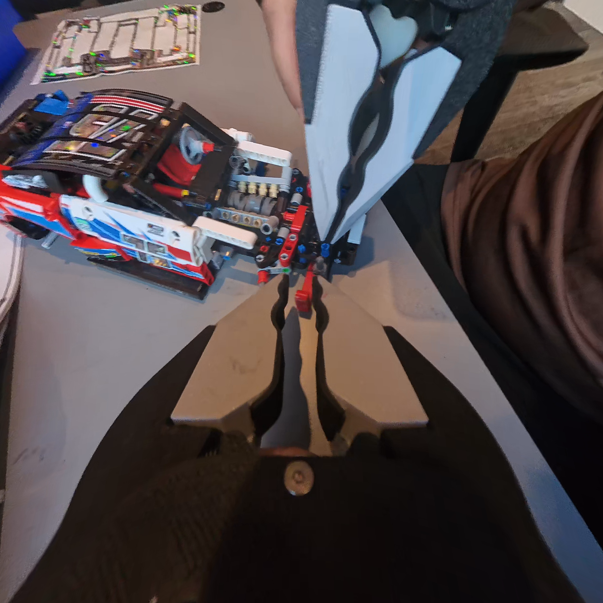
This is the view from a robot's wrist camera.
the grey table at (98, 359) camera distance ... 17.0 centimeters.
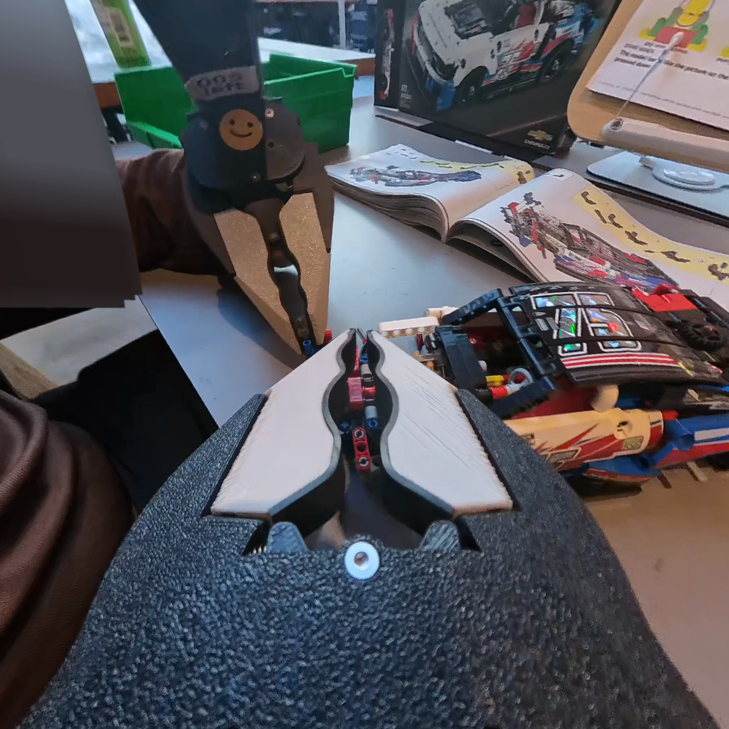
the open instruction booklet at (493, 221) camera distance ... 30.6 centimeters.
